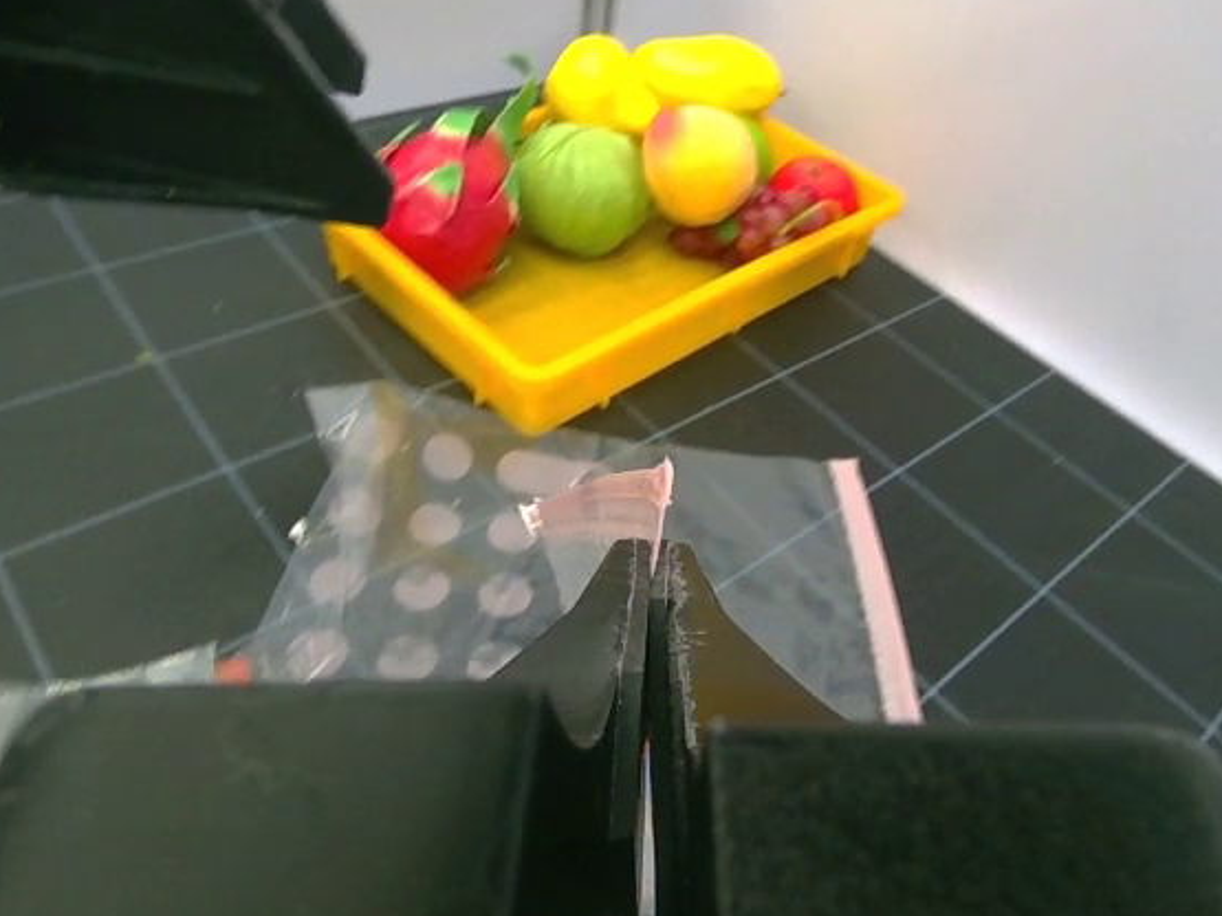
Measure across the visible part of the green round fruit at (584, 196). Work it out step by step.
Real size ~ 9.0 cm
Endpoints: (576, 123), (591, 256)
Apparent size = sqrt((591 - 576)**2 + (256 - 123)**2) = 134 px
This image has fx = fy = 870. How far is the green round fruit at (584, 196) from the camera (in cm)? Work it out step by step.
Depth = focal length * real size / apparent size = 870 * 9.0 / 134 = 58.4 cm
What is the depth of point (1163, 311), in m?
0.579
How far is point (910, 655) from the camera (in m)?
0.441
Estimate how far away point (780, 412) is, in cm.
55.3
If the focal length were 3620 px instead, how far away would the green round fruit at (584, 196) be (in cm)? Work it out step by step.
Depth = focal length * real size / apparent size = 3620 * 9.0 / 134 = 243.1 cm
